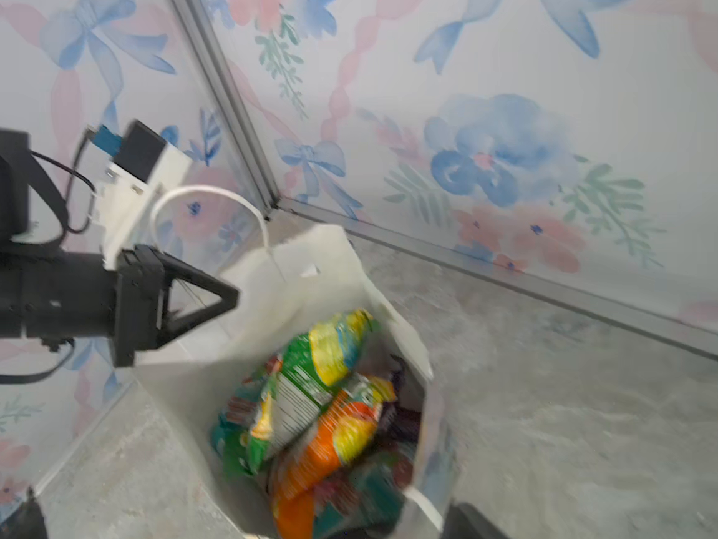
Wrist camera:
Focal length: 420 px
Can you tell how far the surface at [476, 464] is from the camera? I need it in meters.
0.465 meters
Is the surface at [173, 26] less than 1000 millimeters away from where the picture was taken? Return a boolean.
true
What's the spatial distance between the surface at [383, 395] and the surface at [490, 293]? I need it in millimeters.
308 millimeters
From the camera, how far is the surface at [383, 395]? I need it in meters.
0.314 meters
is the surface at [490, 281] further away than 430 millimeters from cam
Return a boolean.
true
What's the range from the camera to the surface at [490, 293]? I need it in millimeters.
584 millimeters
